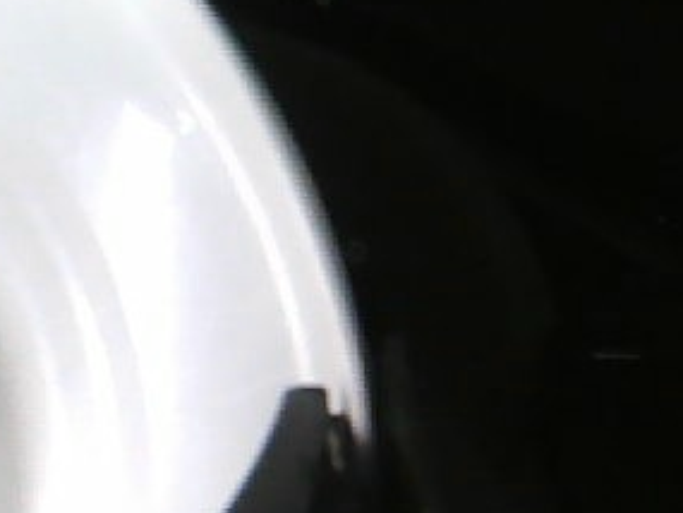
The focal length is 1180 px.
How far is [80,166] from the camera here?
130mm

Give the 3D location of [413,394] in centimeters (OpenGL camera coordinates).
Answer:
(0.7, -1.3, -11.0)

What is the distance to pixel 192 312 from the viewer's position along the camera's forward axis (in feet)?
0.407

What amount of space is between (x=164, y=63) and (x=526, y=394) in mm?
88

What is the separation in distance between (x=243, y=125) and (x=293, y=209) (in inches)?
0.40

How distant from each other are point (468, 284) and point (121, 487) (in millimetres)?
71

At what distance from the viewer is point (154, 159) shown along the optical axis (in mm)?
124

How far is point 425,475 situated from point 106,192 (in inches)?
2.10

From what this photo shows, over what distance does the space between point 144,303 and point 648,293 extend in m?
0.084

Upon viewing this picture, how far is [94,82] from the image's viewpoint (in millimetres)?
126

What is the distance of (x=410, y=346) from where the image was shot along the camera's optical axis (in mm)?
180

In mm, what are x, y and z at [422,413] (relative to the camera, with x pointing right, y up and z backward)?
(7, -14, -104)

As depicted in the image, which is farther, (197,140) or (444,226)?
(444,226)

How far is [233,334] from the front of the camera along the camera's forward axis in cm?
12.1

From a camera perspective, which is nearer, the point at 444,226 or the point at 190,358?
the point at 190,358

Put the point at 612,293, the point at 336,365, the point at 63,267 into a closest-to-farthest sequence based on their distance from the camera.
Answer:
the point at 336,365 < the point at 63,267 < the point at 612,293

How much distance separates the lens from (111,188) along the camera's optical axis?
12.8 cm

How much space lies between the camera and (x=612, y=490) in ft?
0.587

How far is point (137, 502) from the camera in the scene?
0.427 feet

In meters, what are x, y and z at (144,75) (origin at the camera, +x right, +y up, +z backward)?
(-0.020, 0.019, -0.122)

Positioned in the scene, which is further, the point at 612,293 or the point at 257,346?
the point at 612,293

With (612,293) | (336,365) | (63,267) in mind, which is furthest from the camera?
(612,293)

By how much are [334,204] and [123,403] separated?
0.063 metres
